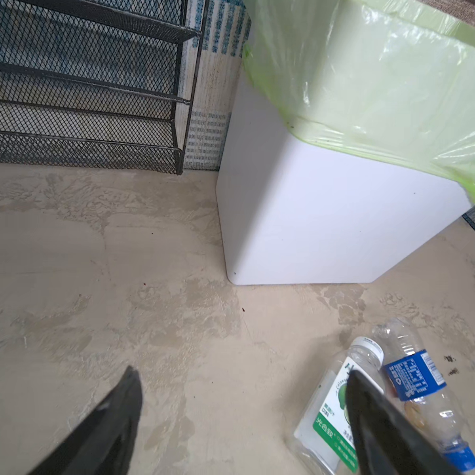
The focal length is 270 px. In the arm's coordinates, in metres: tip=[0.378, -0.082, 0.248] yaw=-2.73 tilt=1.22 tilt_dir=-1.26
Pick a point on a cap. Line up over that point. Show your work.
Cap: pixel (365, 342)
Going straight down, the gripper lands at: (177, 452)
Offset right in the image: about 0.220 m
Offset up in the image: about 0.104 m
Image right, in the arm's axes = (cos(yaw), sin(yaw)) = (cos(-2.73), sin(-2.73)) = (-0.916, -0.400)
Image up, in the arm's axes = (-sin(yaw), cos(yaw)) = (0.400, -0.916)
Move = offset right * image right + offset up * image up = 0.220 * (-0.916, -0.400) + 0.104 * (0.400, -0.916) = (-0.160, -0.183) m
New position = tip + move = (0.378, -0.082) + (-0.160, -0.183) = (0.218, -0.265) m
Length of the move = sqrt((-0.160)^2 + (-0.183)^2) = 0.243 m
Already lined up (within 0.02 m)? 0.243 >= 0.02, so no
